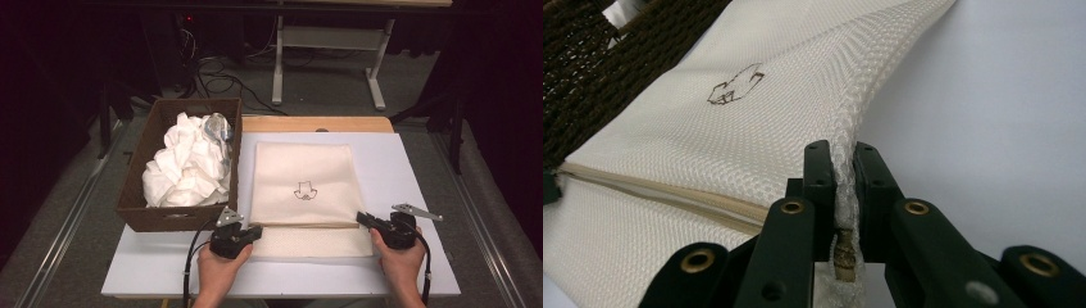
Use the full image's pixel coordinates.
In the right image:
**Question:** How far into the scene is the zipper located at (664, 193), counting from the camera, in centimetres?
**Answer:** 17.2

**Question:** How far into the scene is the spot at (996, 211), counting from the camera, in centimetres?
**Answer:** 12.4

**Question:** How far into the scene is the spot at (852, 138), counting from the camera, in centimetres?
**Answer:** 10.6

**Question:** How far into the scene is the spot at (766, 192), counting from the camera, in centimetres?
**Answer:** 11.9

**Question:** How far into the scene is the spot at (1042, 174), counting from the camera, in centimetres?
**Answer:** 12.6

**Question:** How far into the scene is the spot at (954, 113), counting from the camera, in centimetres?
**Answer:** 16.3

